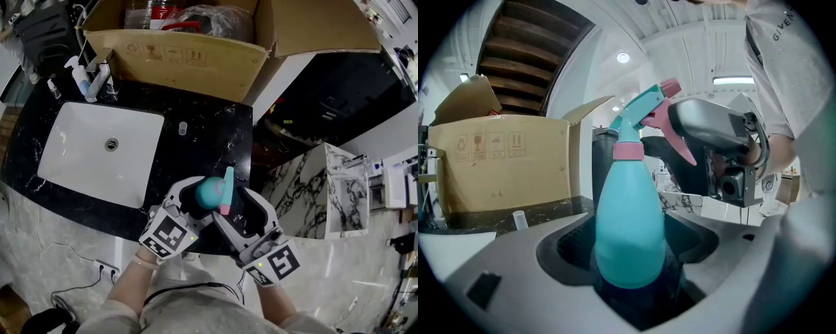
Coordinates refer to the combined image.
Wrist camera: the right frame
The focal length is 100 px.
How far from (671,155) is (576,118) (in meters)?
0.413

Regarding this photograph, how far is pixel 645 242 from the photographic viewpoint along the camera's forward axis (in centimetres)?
6.0

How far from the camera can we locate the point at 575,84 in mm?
718

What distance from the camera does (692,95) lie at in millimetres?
2066

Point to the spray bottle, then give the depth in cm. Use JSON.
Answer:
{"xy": [630, 222], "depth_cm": 6.2}

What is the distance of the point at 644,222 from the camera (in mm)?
63

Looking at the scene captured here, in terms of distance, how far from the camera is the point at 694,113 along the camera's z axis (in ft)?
0.177

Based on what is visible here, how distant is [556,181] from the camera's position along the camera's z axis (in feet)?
0.957

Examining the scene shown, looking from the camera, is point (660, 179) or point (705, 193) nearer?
point (705, 193)

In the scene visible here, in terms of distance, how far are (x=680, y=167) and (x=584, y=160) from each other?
23.79 inches

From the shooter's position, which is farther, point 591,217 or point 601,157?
point 601,157

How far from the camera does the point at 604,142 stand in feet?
2.932

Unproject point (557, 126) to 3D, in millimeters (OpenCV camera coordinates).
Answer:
(-227, -124, 262)

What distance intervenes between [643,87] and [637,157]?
1.677 m

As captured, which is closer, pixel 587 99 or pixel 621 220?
pixel 621 220

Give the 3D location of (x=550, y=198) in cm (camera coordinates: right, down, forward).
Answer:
(-26.9, 11.6, 27.9)

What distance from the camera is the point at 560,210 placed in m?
0.235

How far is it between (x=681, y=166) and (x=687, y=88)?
299.0cm
